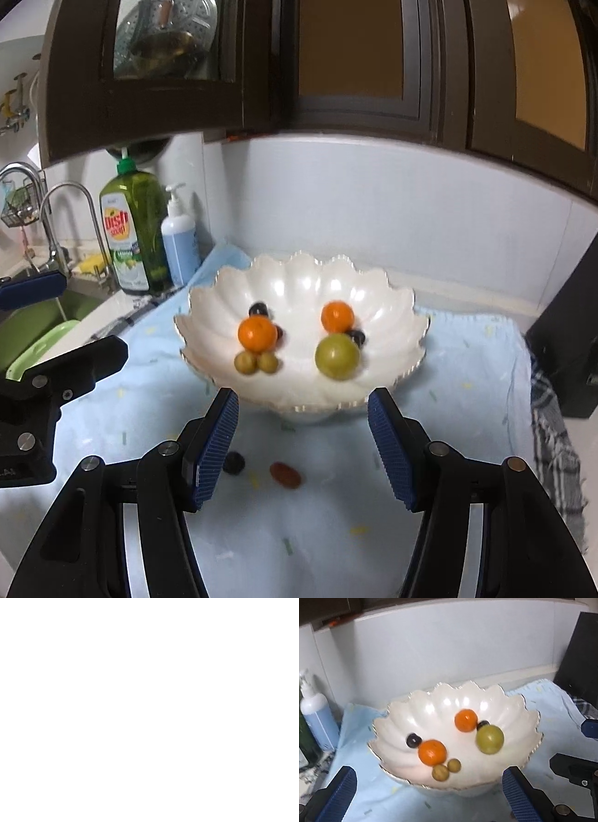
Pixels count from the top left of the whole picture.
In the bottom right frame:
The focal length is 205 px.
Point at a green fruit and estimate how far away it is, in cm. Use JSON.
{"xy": [490, 739], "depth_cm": 31.3}
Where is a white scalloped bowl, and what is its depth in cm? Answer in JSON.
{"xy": [511, 700], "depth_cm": 37.7}
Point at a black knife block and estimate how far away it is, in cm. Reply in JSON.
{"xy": [593, 667], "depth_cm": 34.9}
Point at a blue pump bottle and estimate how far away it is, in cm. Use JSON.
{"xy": [317, 713], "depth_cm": 35.3}
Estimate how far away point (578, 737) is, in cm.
32.9
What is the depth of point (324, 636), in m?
0.352
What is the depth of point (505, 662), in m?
0.480
